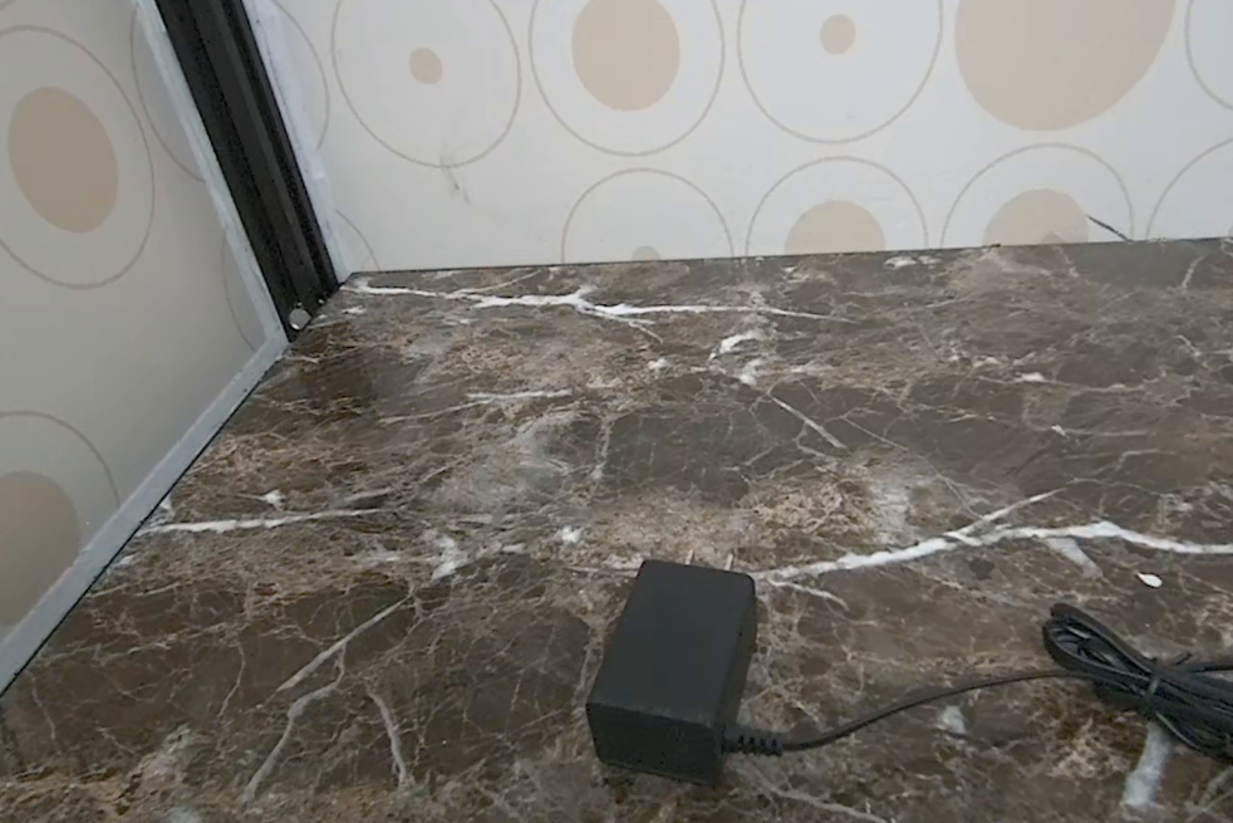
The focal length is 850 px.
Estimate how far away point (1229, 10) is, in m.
0.417
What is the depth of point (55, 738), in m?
0.251
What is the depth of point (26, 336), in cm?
35.5
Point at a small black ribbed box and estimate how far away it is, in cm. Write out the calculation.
Position in the image: (663, 696)
Opposite edges: (605, 651), (743, 686)
Size in the image = √((743 − 605)² + (686 − 651)²) = 142 px
Actual size ≈ 3.8 cm
Distance from the camera = focal length × actual size / size in the image = 850 × 3.8 / 142 = 22.7 cm
